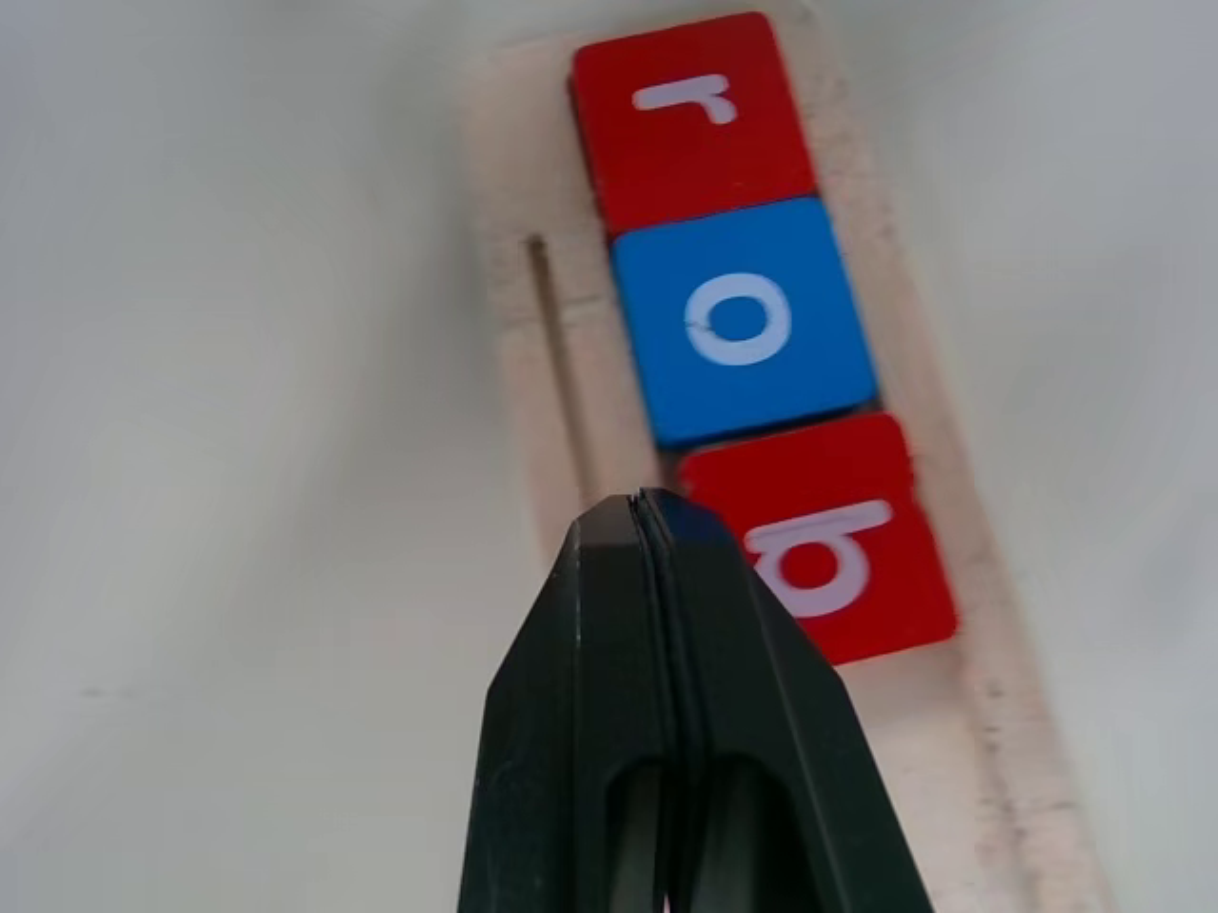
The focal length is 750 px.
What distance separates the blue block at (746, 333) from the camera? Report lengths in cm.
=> 11.0 cm
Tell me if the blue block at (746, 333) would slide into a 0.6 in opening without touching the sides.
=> No
